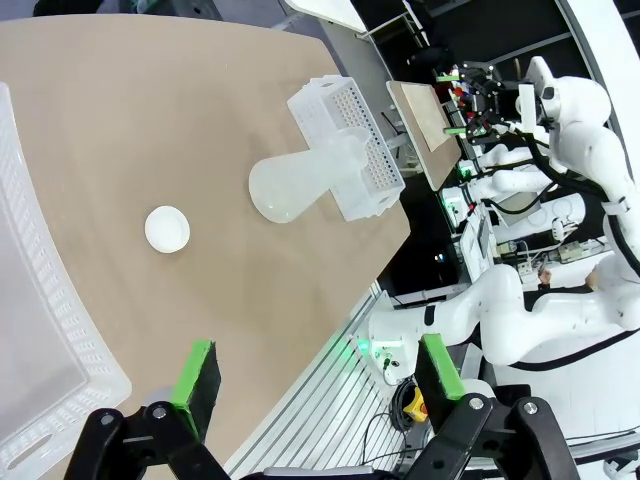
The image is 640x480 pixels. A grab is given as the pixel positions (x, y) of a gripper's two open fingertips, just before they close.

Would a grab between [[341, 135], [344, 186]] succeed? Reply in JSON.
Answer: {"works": true}

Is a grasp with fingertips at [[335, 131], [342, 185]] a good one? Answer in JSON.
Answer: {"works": true}

